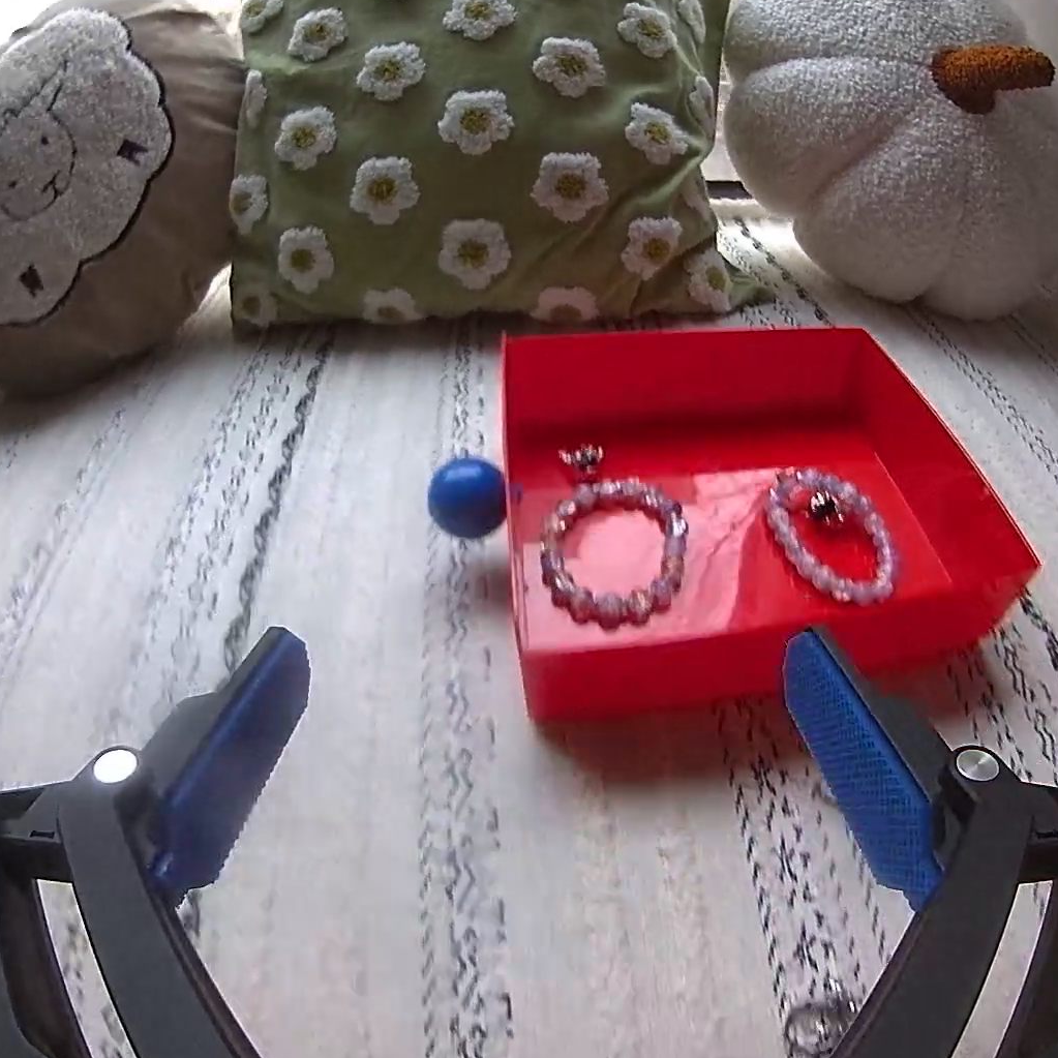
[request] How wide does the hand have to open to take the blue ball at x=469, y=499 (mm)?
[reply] 32 mm.
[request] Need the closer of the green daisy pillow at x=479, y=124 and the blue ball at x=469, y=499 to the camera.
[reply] The blue ball.
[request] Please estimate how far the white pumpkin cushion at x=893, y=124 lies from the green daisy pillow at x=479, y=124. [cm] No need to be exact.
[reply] 29 cm.
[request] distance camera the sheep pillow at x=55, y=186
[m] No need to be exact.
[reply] 0.34 m.
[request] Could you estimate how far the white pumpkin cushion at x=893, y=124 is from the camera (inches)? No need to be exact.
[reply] 14 in.
